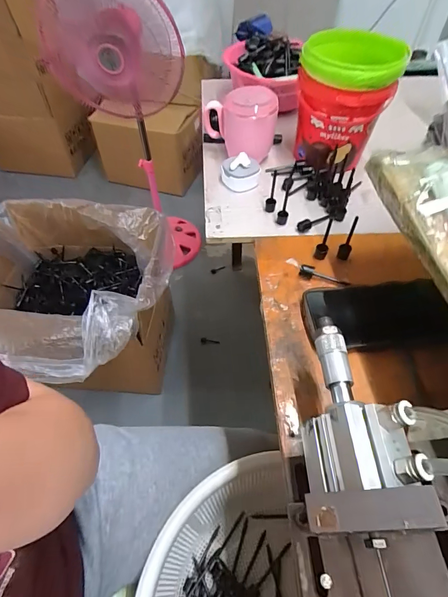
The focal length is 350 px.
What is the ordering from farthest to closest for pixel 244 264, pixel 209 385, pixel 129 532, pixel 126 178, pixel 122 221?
pixel 126 178 → pixel 244 264 → pixel 209 385 → pixel 122 221 → pixel 129 532

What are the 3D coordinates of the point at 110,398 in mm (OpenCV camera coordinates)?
(-352, 311, 1071)

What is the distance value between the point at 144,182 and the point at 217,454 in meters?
1.405

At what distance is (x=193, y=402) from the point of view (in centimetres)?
108.0

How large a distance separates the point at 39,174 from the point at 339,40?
1665 mm

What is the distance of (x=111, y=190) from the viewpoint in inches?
67.82

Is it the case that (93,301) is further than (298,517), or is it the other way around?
(93,301)

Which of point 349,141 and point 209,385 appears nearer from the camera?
point 349,141

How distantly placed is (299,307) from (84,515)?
323 millimetres

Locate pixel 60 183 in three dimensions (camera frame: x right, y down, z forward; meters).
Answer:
(-0.820, -0.580, 1.739)

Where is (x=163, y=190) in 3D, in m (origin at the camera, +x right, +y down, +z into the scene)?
(-0.296, -0.531, 1.699)

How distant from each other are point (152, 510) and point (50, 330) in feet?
1.296

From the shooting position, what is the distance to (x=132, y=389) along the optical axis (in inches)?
41.55

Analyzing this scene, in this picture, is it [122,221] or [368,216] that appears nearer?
[368,216]

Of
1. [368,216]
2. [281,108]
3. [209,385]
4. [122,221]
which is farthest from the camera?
[209,385]

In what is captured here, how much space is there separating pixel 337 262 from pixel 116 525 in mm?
404

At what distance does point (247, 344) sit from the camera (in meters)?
1.129

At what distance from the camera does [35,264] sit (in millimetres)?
1025

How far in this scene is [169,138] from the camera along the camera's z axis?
142.8cm

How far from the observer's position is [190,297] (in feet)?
4.270

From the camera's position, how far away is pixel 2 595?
0.768 ft

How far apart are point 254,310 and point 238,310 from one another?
0.055m

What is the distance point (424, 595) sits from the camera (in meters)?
0.215
